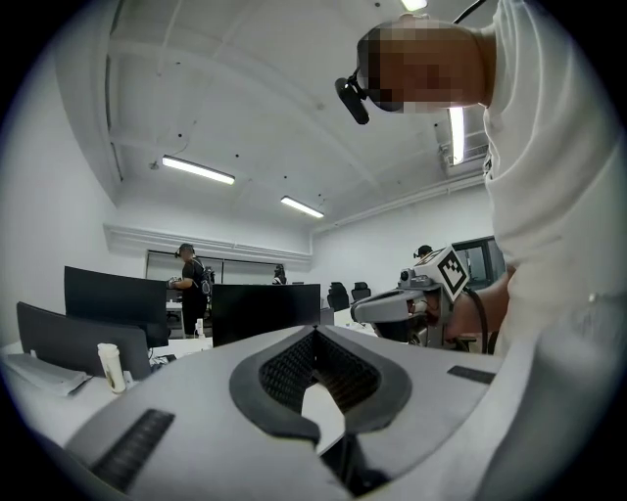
Q1. From the camera's point of view, is the monitors @ (265, 311) more than 2 m away? True or false?
A1. false

Q2. Camera-to-point (289, 264) range?
A2. approximately 4.55 m

